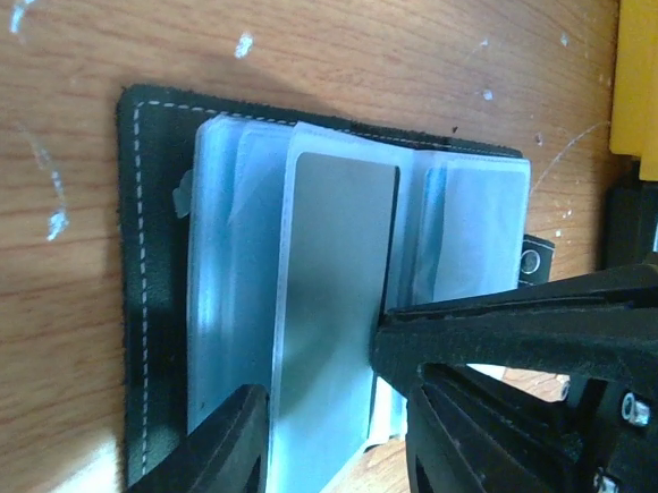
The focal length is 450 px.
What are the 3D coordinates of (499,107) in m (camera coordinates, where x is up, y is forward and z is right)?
(0.054, 0.172, 0.067)

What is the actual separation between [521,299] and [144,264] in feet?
0.308

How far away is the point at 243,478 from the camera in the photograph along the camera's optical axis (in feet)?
0.259

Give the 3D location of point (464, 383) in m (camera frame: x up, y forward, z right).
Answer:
(-0.040, 0.128, 0.039)

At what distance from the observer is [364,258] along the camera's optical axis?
0.118 metres

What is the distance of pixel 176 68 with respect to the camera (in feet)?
0.294

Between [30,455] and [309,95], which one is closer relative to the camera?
[30,455]

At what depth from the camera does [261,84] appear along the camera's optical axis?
10.3cm

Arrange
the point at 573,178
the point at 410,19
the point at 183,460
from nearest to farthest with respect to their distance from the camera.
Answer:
the point at 183,460
the point at 410,19
the point at 573,178

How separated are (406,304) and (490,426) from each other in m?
0.041

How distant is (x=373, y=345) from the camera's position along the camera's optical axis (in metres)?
0.127

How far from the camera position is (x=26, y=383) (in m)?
0.081

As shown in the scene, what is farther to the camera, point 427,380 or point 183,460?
point 427,380

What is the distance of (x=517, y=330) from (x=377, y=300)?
3.8 cm

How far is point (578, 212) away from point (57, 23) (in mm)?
247

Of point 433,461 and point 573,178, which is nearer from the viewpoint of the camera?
point 433,461

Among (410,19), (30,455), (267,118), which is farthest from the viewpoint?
(410,19)

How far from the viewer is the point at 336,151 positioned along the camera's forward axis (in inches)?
3.97

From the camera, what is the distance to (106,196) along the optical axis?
85 millimetres

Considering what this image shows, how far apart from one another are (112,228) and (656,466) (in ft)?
0.395

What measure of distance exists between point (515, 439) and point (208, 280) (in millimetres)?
91

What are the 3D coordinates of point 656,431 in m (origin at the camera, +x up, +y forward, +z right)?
(-0.038, 0.090, 0.067)

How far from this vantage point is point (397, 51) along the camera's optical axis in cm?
13.0
